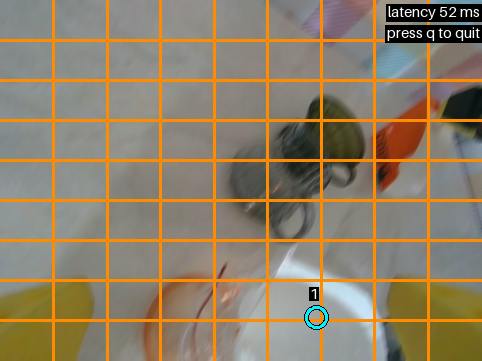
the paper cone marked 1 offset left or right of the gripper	5.2cm to the right.
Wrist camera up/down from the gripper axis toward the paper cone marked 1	Down.
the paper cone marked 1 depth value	19.3cm.
